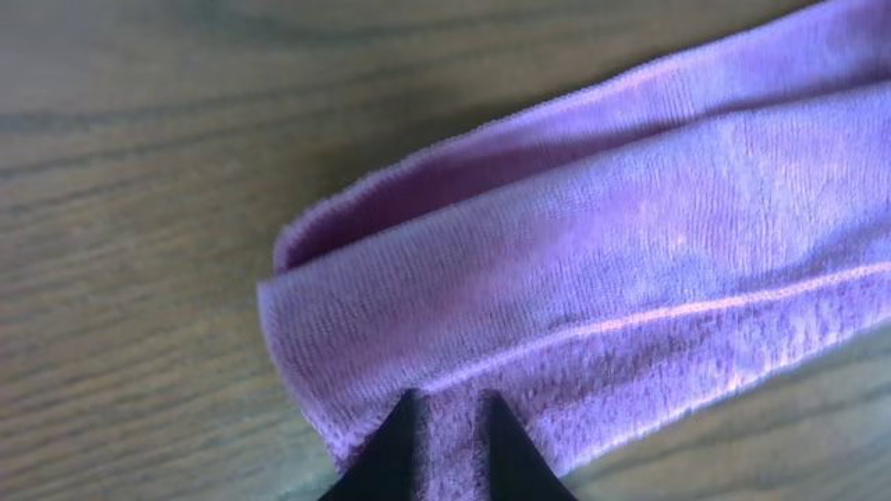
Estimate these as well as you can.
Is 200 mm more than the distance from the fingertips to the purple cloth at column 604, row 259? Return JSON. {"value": true}
